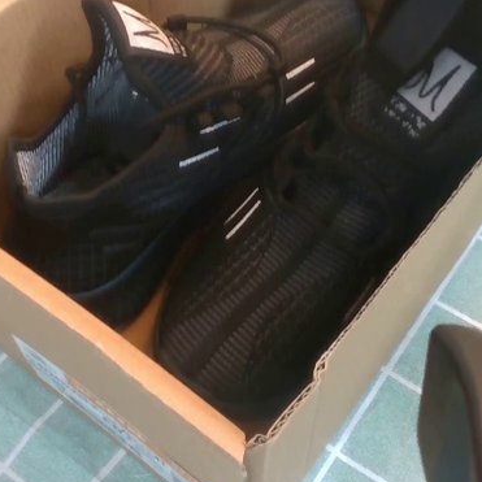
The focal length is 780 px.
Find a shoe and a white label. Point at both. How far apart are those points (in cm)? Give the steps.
Shoe: pixel (178, 108), depth ≈ 37.2 cm
White label: pixel (431, 90), depth ≈ 35.2 cm
Gap in the image plane ≈ 11.3 cm
Depth gap = 37.2 - 35.2 = 2.0 cm
Straight-line distance = sqrt(gap in the image plane^2 + depth gap^2) = sqrt(11.3^2 + 2.0^2) = 11.5 cm
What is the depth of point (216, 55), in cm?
39.4
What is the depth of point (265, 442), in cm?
23.0
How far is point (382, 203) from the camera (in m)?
0.36
